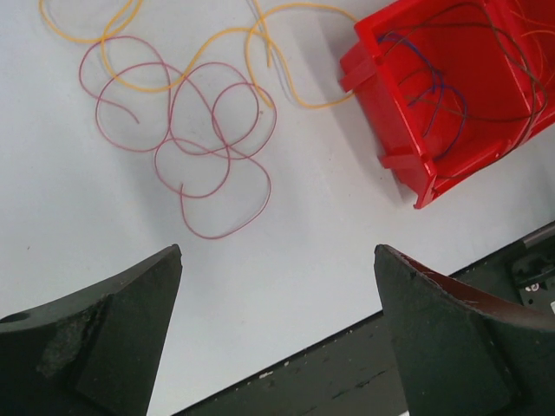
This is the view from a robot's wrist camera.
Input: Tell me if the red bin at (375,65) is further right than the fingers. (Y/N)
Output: Y
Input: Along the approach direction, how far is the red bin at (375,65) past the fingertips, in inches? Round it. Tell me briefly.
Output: 7 in forward.
